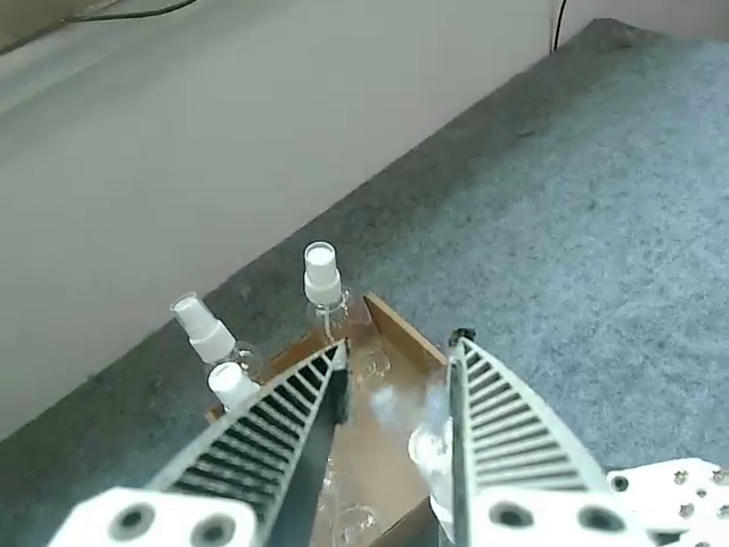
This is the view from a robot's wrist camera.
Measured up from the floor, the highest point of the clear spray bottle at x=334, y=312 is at 14 cm.
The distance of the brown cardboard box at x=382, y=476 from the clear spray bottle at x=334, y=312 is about 12 cm.
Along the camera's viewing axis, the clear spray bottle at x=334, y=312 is 33 cm out.
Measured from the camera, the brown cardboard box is 35 cm away.
